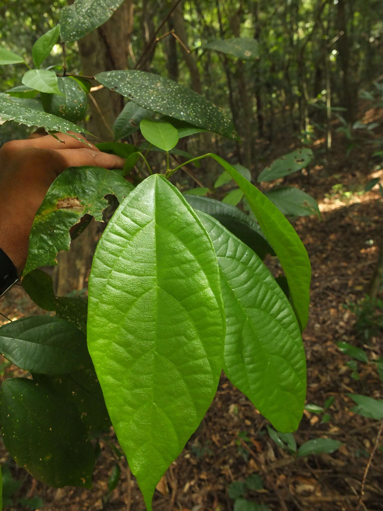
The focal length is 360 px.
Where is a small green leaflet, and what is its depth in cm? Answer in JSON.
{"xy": [259, 333], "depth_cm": 21.2}
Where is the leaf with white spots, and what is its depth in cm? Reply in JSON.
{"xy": [167, 99], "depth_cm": 29.5}
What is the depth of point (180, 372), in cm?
16.2
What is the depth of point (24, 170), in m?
0.253
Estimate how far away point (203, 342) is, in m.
0.166
